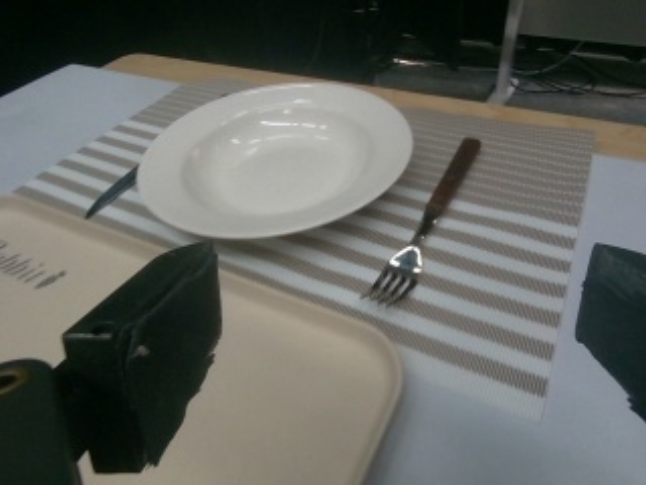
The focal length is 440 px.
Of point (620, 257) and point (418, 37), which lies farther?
point (418, 37)

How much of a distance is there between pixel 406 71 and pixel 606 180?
180.0cm

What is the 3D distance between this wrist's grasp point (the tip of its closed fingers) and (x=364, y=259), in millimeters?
186

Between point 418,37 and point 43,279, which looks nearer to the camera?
point 43,279

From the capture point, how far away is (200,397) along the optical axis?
0.780 feet

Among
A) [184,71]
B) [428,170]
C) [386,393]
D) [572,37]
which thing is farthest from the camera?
[572,37]

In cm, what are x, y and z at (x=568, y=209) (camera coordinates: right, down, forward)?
(17.9, -2.4, 30.7)

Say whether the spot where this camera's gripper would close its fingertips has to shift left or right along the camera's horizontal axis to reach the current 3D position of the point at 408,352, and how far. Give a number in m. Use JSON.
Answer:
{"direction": "right", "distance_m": 0.031}

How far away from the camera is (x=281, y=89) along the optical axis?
419 mm

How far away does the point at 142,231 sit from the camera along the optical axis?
346 mm

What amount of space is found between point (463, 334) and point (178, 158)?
260mm

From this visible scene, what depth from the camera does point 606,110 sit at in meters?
1.541

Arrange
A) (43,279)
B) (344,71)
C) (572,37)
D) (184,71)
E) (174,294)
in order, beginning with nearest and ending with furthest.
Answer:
(174,294), (43,279), (184,71), (572,37), (344,71)

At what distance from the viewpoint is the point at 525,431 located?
8.03 inches

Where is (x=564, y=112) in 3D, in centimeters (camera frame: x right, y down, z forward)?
(89.4, -48.3, 155.7)

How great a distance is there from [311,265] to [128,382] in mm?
235

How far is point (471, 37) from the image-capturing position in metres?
1.992

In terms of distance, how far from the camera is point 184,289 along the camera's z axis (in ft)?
0.258

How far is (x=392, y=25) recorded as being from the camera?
1972mm

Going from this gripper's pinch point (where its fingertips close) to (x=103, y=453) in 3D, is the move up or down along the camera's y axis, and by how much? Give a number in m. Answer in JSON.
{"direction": "down", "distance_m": 0.024}

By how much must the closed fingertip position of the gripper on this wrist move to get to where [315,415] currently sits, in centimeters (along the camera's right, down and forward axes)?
(-2.0, 7.9, 11.0)

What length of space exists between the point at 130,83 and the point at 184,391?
56.6 centimetres

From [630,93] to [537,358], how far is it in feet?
6.079

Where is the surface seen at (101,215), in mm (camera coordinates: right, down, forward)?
(-178, -22, 366)

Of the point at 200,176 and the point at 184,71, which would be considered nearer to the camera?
the point at 200,176

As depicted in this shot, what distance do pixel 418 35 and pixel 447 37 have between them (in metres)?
0.261

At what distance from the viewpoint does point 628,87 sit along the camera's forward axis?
5.355 ft
